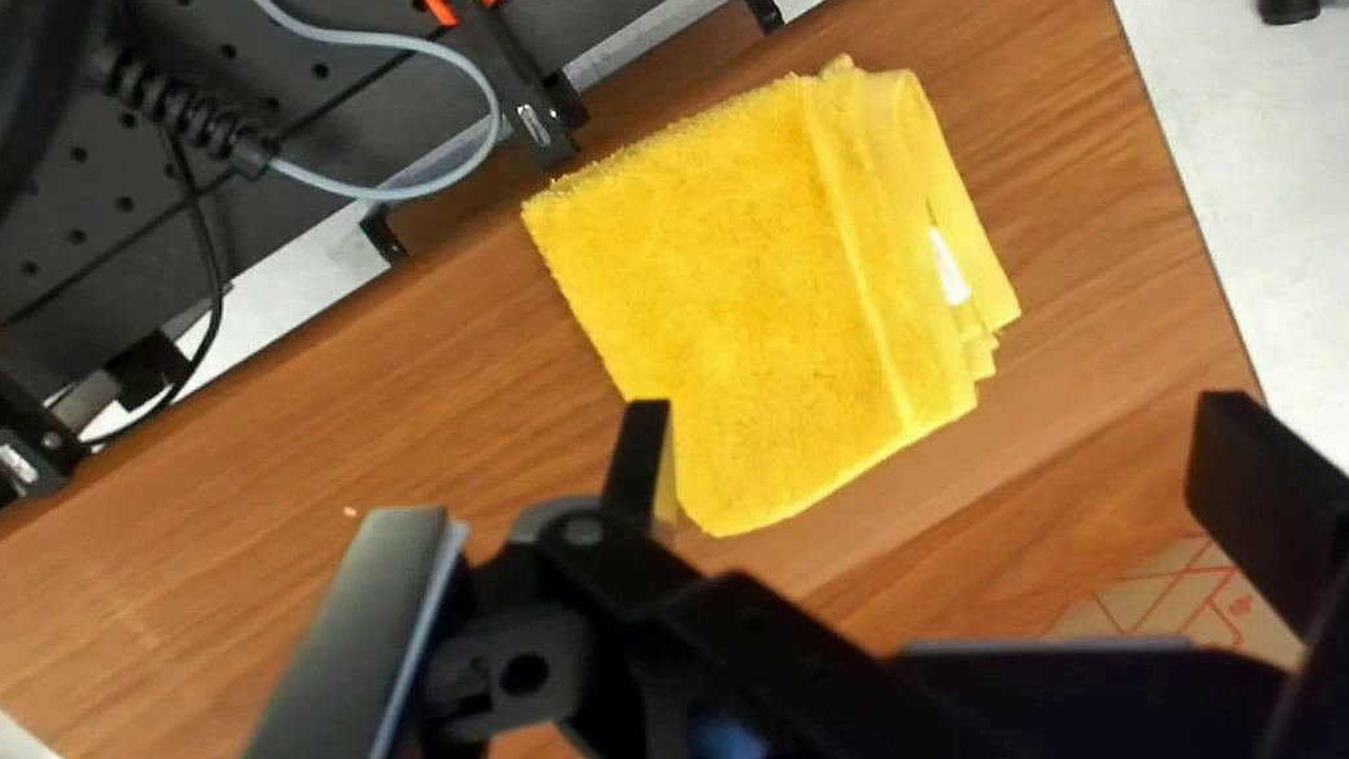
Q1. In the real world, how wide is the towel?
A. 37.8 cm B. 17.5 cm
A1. B. 17.5 cm

